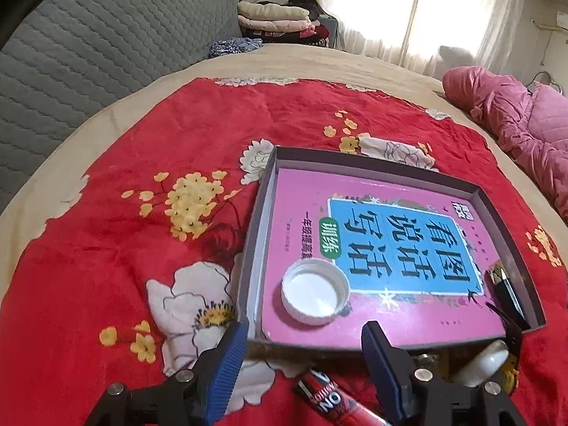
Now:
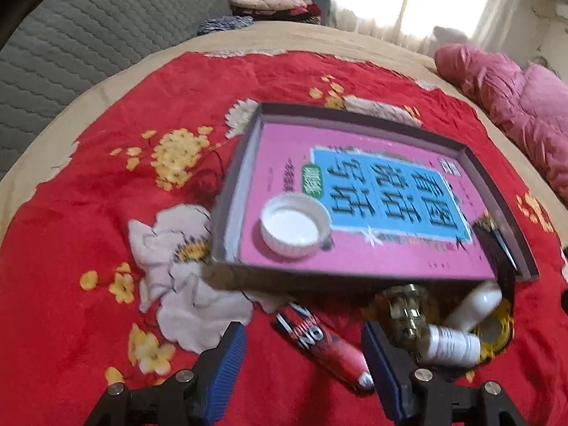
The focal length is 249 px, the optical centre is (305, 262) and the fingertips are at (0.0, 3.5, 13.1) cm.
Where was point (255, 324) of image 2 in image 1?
[277, 389]
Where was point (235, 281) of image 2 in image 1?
[258, 352]
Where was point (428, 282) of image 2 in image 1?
[440, 345]
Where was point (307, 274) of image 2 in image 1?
[327, 344]
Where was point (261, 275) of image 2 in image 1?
[283, 347]
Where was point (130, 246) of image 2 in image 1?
[150, 309]
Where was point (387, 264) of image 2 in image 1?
[402, 326]
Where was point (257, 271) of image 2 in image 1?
[280, 344]
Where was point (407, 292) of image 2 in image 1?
[420, 360]
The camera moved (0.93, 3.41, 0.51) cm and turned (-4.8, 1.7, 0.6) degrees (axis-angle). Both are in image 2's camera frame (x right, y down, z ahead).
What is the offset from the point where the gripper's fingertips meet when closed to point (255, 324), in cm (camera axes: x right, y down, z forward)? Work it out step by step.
In image 1: (277, 389)
Lens distortion: too large to triangulate
Depth ≈ 15.5 cm
Right of the camera ≈ -3.2 cm
Down from the camera ≈ 4.0 cm
From the fingertips = (right, down, depth) - fingertips = (-3.2, 4.0, 15.5) - (0.0, 3.5, 13.1) = (-3.2, 0.5, 2.4) cm
Between the fingers? no
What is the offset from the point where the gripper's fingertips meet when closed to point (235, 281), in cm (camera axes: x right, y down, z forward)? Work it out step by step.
In image 1: (258, 352)
Lens distortion: too large to triangulate
Depth ≈ 15.1 cm
Right of the camera ≈ -4.4 cm
Down from the camera ≈ 1.2 cm
From the fingertips = (right, down, depth) - fingertips = (-4.4, 1.2, 15.1) - (0.0, 3.5, 13.1) = (-4.4, -2.3, 2.0) cm
Between the fingers? no
